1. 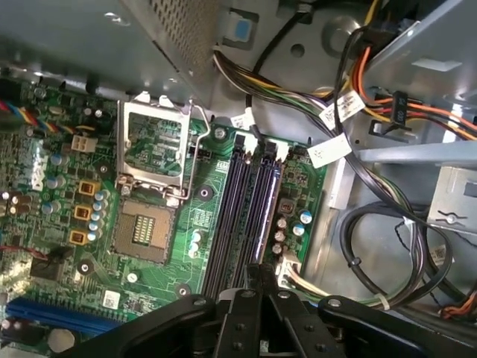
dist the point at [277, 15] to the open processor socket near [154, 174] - 143 millimetres
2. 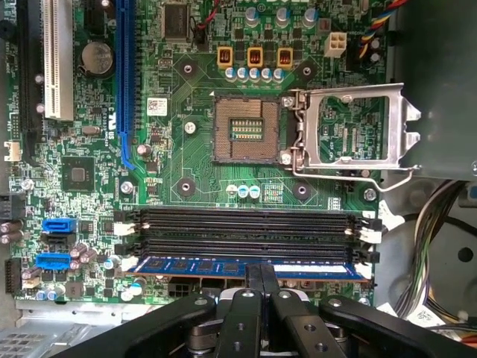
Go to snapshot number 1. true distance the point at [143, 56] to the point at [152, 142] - 104 millimetres
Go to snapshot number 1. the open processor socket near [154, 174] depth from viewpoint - 202 millimetres
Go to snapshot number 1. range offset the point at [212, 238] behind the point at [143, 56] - 97 millimetres
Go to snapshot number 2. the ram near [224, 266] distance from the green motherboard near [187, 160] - 71 millimetres
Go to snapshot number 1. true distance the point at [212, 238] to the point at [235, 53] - 134 millimetres
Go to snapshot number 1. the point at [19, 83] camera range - 208 millimetres
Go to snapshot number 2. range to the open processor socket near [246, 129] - 187 millimetres
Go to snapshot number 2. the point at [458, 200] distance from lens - 196 millimetres
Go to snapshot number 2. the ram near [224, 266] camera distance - 179 millimetres
